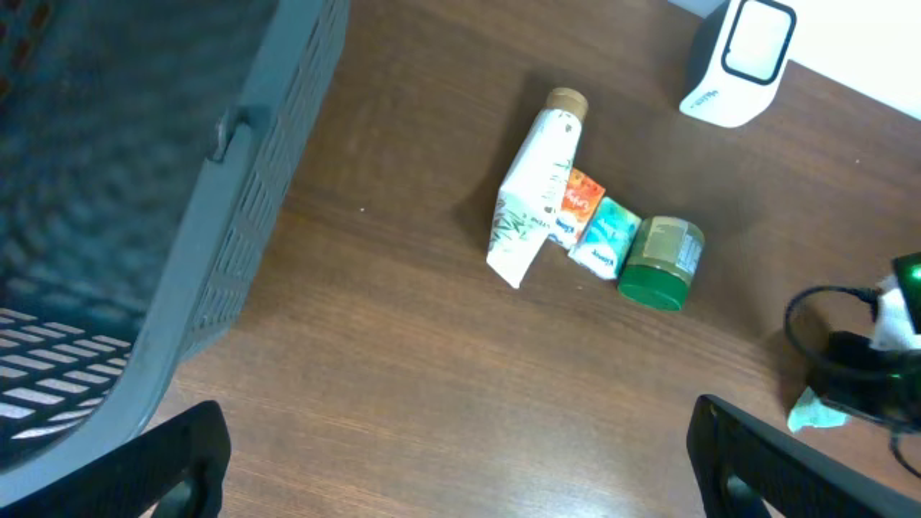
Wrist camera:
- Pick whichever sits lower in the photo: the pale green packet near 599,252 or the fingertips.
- the fingertips
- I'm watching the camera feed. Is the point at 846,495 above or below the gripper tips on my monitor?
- below
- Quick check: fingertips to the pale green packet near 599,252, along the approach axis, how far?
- approximately 372 millimetres
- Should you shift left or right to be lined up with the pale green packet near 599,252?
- right
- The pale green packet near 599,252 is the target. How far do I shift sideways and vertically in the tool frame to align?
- right by 143 millimetres; down by 136 millimetres
